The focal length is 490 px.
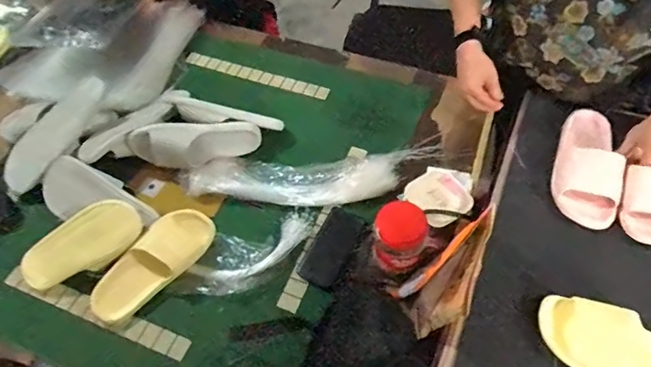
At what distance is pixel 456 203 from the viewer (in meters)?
0.953

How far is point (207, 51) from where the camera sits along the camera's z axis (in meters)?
1.207

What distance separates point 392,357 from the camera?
2.642 feet

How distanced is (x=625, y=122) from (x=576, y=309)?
0.496m

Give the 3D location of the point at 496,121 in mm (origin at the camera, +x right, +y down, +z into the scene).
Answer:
(368, -132, 1060)

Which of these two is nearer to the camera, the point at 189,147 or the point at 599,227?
the point at 599,227

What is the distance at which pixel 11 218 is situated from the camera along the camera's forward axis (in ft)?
3.208

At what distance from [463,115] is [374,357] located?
1.835 feet

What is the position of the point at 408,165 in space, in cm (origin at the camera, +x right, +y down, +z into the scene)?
(17.3, -3.8, 102.7)

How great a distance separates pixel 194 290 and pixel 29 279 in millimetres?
285

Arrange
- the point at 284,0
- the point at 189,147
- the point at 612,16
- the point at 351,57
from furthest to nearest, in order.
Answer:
the point at 284,0
the point at 351,57
the point at 189,147
the point at 612,16

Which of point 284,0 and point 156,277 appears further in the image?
point 284,0

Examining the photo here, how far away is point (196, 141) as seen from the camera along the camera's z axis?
3.248ft

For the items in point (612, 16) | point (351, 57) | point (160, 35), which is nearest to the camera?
point (612, 16)

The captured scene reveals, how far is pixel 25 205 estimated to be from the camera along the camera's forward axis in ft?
3.223

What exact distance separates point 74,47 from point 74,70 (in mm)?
85

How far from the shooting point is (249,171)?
101.6 cm

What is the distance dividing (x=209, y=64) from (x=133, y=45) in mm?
183

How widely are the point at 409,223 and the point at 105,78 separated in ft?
2.371

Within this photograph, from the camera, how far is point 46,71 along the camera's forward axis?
3.508ft

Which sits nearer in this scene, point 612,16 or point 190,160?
point 612,16

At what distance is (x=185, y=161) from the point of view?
101.5 centimetres

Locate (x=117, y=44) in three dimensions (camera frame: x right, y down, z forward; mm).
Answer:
(-437, -293, 1033)
